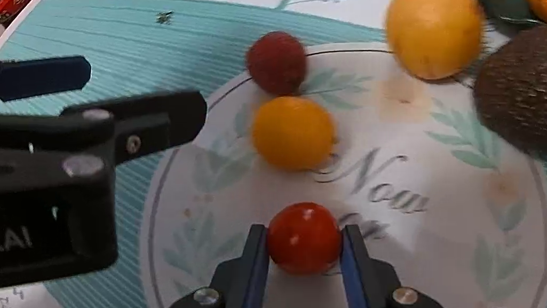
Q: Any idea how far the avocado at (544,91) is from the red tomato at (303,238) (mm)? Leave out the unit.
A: 111
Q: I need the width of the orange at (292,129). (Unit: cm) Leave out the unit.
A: 3.5
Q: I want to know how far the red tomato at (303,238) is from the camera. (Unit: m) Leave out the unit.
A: 0.107
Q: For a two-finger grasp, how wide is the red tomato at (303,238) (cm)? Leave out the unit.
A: 2.5
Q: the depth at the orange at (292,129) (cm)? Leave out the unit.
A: 13.3
